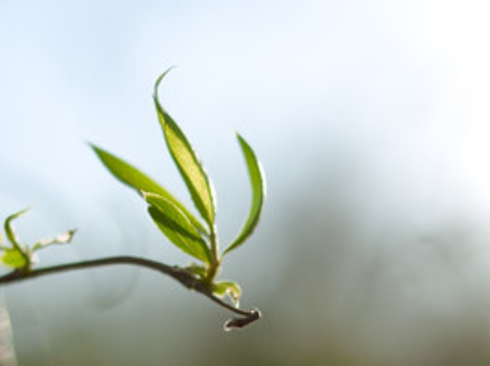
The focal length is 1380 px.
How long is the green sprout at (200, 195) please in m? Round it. approx. 0.03 m
